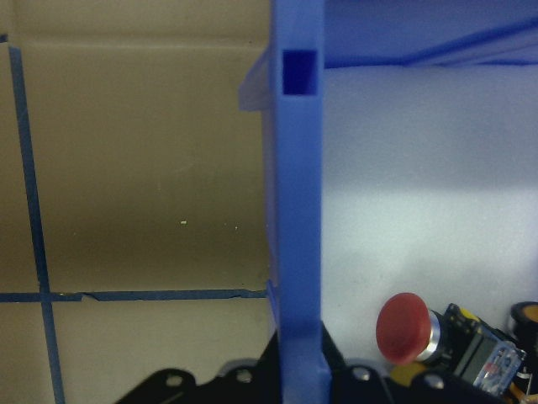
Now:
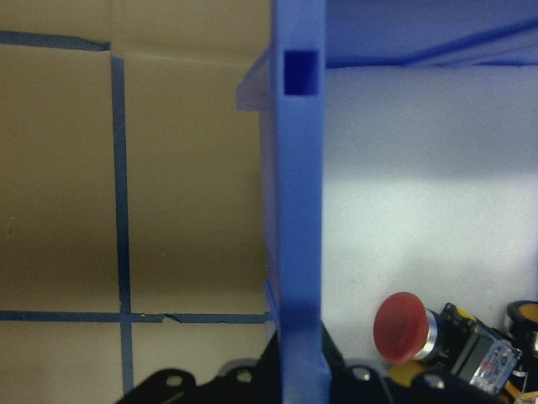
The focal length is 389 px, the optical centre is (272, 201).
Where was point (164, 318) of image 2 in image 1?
[82, 296]
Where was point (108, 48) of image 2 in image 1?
[6, 39]
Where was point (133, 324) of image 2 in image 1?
[53, 303]
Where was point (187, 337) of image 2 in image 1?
[106, 315]
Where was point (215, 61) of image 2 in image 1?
[106, 45]
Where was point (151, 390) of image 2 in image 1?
on the gripper
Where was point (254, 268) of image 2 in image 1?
[164, 245]
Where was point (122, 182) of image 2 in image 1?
[29, 165]
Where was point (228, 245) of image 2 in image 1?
[136, 223]
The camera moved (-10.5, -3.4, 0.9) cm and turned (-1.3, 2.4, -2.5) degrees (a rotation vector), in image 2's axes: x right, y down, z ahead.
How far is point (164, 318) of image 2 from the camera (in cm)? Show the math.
Match in image 1: (82, 296)
Lens distortion: small
With the camera's turn undone = (82, 296) rotated by (1.3, -2.4, 2.5) degrees = (59, 280)
Parallax in x = 59 - 164 = -105 px
Pixels from centre = 59 - 272 = -213 px
Depth = (focal length · move right - pixels from centre · move ahead) / parallax = (389 · (-10.5) - (-213) · 0.9) / (-105) = (-4084.5 - (-191.7)) / (-105) = -3892.8 / (-105) = 37.1 cm
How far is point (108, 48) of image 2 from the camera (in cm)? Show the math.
Match in image 1: (6, 39)
Lens distortion: small
With the camera's turn undone = (6, 39) rotated by (1.3, -2.4, 2.5) degrees = (-14, 11)
Parallax in x = -14 - 108 = -122 px
Pixels from centre = -14 - 272 = -286 px
Depth = (focal length · move right - pixels from centre · move ahead) / parallax = (389 · (-10.5) - (-286) · 0.9) / (-122) = (-4084.5 - (-257.4)) / (-122) = -3827.1 / (-122) = 31.4 cm
